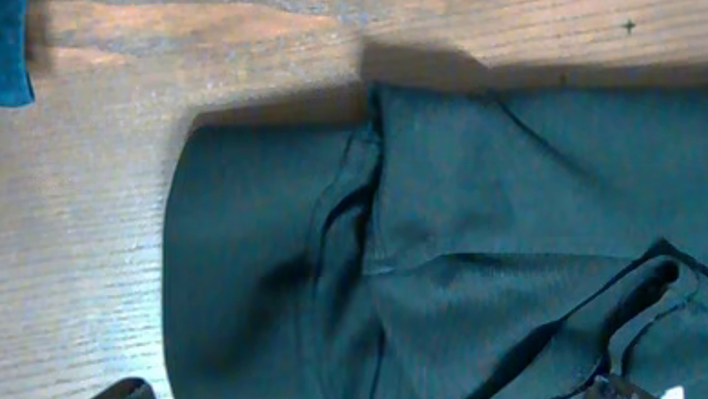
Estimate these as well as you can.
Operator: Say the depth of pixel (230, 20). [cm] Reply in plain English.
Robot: About 23.7 cm from the camera.
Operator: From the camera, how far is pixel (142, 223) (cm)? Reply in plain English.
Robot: 24.6 cm, roughly.
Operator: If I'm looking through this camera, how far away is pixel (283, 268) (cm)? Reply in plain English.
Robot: The camera is 25.2 cm from pixel (283, 268).
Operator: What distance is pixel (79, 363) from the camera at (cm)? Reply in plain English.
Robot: 25.3 cm.
